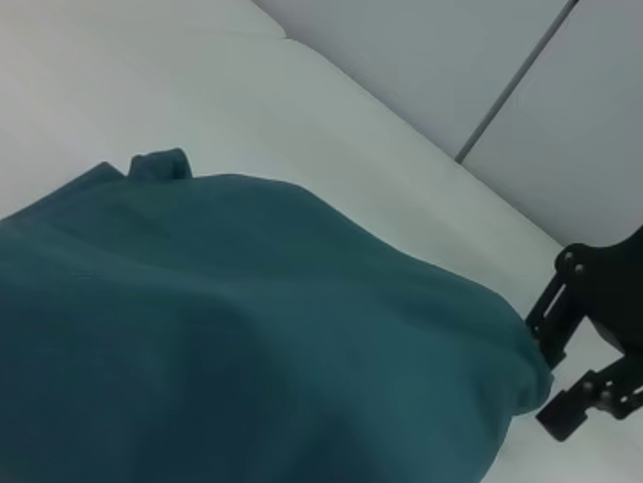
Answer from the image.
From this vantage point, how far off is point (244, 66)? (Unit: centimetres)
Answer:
About 78.4 centimetres
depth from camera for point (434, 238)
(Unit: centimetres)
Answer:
About 70.7 centimetres
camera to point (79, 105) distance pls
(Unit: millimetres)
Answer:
About 563 millimetres
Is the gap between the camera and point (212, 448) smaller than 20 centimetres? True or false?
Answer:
False
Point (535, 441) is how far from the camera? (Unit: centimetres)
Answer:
About 53.9 centimetres
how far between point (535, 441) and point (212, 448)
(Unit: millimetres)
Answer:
About 263 millimetres
